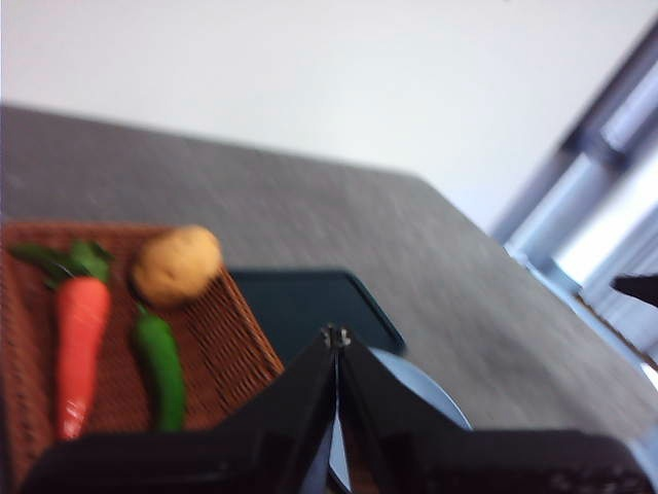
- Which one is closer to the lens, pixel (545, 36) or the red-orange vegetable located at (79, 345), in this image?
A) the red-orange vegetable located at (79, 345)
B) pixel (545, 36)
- A
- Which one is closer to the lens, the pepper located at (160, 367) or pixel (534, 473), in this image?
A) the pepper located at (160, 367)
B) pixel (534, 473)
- B
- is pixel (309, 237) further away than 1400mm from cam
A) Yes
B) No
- B
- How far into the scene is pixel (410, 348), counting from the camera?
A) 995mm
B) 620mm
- B
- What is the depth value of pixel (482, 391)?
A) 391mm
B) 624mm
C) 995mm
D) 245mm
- B
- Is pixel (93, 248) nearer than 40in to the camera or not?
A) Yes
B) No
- A
